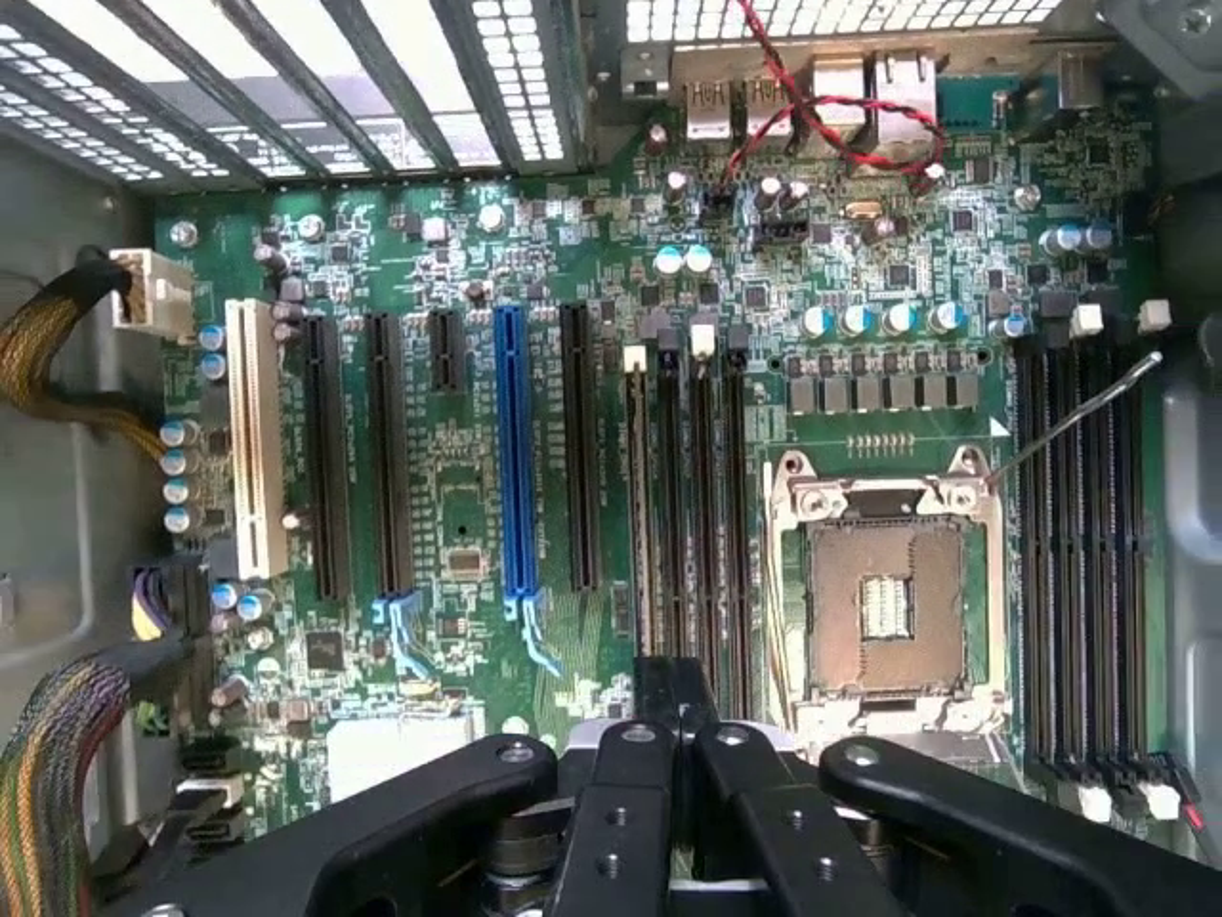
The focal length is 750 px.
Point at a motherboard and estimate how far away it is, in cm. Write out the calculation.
Location: (510, 438)
Edges: (167, 470), (1157, 438)
Apparent size = sqrt((1157 - 167)**2 + (470 - 438)**2) = 991 px
True size ~ 31.6 cm
Depth = focal length * true size / apparent size = 750 * 31.6 / 991 = 23.9 cm
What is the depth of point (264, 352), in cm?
23.3
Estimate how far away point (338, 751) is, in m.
0.244
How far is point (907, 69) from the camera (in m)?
0.208
